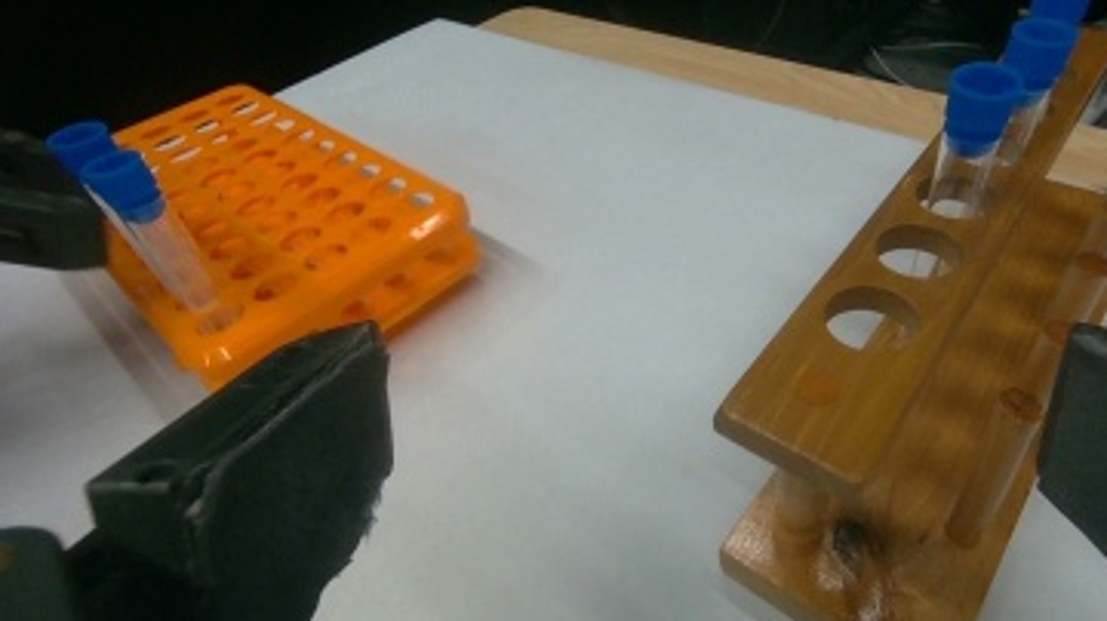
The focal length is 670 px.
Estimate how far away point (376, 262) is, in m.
0.270
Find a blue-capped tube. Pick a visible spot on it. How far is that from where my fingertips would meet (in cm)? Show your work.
Where the fingertips would meet: pixel (697, 348), depth ≈ 11.2 cm
Blue-capped tube: pixel (982, 102), depth ≈ 15.9 cm
Forward = object depth - fingertip depth = 15.9 - 11.2 = 4.7 cm
Right of the fingertips ≈ 7.2 cm
Down from the fingertips ≈ -5.6 cm
Total distance = √(forward² + right² + down²) = √(4.7² + 7.2² + (-5.6)²) = 10.3 cm
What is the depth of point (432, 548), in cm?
22.6
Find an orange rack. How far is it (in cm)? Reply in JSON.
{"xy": [330, 232], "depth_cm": 28.6}
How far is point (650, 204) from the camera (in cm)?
35.8
